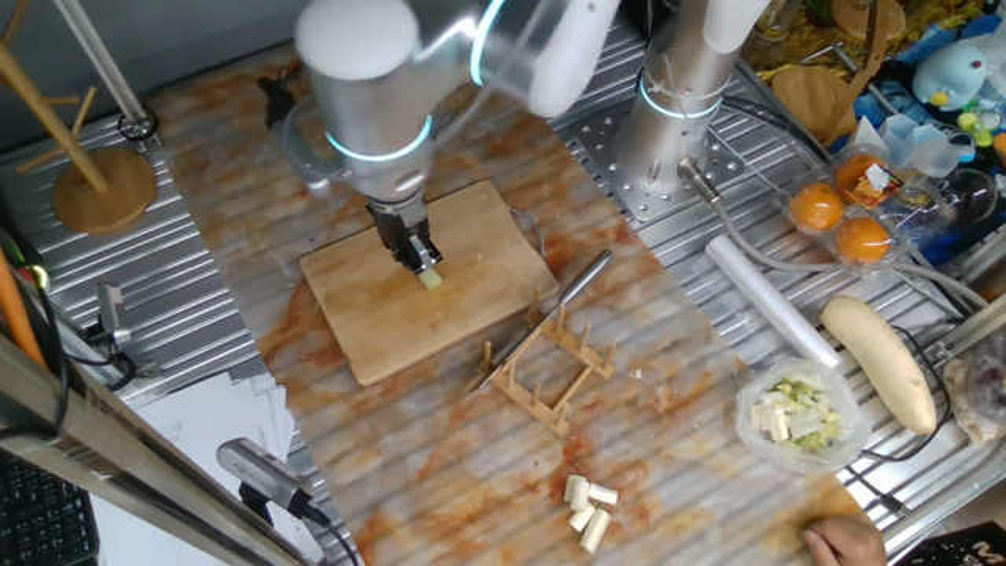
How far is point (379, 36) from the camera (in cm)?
54.0
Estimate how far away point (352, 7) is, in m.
0.536
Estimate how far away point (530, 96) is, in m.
0.628
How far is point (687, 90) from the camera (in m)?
1.034
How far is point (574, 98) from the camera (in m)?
0.650
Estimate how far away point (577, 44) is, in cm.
60.2
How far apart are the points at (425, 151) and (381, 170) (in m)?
0.049
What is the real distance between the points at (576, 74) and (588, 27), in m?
0.039
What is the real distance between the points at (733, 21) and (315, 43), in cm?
58.7
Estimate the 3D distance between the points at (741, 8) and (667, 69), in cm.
14.8
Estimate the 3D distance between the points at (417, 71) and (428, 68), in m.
0.013
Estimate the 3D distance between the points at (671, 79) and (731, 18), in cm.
14.0
